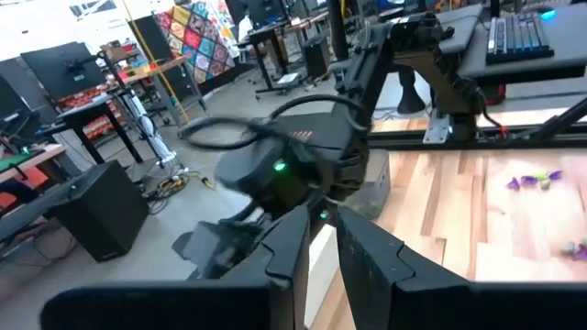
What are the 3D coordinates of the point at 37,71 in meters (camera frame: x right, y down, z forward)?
(-2.472, -0.914, 2.805)

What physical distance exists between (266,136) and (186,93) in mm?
4904

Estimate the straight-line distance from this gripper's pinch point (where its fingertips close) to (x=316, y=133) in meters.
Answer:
0.251

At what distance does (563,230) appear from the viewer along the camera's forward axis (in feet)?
1.425

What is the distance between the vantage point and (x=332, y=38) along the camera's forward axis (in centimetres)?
109.1

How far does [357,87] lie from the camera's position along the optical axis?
359 millimetres

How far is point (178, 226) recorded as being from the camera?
2.378m

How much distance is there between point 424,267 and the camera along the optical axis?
0.064 meters

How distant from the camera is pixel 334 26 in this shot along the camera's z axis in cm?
105.8

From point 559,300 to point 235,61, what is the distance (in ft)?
21.842

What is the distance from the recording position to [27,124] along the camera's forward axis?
2.901 m

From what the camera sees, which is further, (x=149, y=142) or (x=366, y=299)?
(x=149, y=142)

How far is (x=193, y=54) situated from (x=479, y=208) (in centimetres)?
593.4

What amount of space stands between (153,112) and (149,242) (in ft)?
9.465

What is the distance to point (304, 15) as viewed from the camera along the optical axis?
4988 millimetres

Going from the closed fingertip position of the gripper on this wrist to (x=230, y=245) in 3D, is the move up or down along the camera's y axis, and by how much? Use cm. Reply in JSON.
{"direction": "down", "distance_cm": 4.1}

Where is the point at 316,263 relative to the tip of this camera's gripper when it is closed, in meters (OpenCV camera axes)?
(0.020, 0.119, 0.318)

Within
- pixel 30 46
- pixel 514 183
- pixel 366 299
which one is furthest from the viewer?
pixel 30 46

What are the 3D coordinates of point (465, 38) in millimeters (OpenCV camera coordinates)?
(527, -401, 915)

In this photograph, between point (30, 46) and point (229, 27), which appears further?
point (229, 27)

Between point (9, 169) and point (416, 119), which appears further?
point (9, 169)

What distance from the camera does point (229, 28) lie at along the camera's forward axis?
6.003m

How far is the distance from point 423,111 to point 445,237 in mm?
2536

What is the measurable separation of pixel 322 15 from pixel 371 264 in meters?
5.549

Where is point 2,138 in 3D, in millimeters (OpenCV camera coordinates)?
(-2565, -252, 2569)

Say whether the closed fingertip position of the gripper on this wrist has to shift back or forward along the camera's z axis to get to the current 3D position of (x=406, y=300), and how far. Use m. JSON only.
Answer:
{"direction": "back", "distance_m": 0.056}

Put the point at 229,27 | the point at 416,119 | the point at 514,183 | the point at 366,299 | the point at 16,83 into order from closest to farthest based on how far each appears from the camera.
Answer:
the point at 366,299 → the point at 514,183 → the point at 416,119 → the point at 16,83 → the point at 229,27
